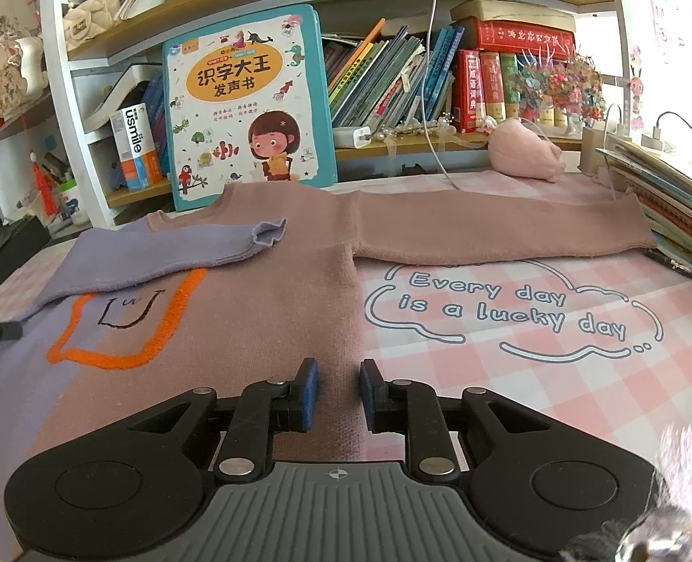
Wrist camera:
What depth would a depth sensor at the camera report for the sweater at pixel (265, 311)? Use meters. 0.216 metres.
Estimate depth: the pink checked tablecloth at pixel (529, 384). Use meters. 0.150 metres.
Along the optical axis, what's the offset from the pink sleeve at pixel (497, 229) to the pink plush at pixel (524, 154)? Use meters. 0.108 metres.
Is point (543, 68) at a shallower depth than point (562, 368)? (yes/no) No.
Between point (505, 339) and point (494, 412), what's closest to the camera? Point (494, 412).
What depth does the camera see point (261, 244) at? Use meters. 0.274 metres.
